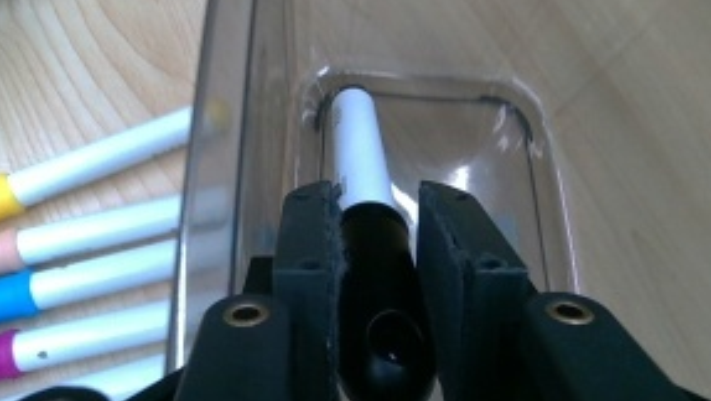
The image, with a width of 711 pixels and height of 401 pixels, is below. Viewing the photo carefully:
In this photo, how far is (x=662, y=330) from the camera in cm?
23.8

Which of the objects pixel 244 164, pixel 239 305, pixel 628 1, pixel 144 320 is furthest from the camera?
pixel 628 1

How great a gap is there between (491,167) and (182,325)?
19.9cm

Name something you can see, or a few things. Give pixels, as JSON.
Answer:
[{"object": "black-capped white marker", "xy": [367, 226]}]

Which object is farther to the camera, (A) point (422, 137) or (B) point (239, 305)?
(A) point (422, 137)

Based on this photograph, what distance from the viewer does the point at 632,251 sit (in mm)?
249

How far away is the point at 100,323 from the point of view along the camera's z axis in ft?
0.631

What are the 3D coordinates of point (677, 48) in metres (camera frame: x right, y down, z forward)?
(0.173, -0.082, 0.295)

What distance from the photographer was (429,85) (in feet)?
0.861

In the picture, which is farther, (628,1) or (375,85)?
(628,1)

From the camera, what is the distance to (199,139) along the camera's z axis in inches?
3.91

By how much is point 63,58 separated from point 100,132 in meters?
0.044

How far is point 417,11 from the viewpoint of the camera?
272mm

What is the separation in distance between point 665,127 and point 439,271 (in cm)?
24.3

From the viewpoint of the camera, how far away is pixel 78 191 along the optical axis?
21.9cm

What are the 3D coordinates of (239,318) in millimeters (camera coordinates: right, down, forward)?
(-15, 15, 69)

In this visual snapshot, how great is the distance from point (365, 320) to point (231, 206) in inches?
1.25

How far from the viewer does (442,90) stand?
0.263 metres
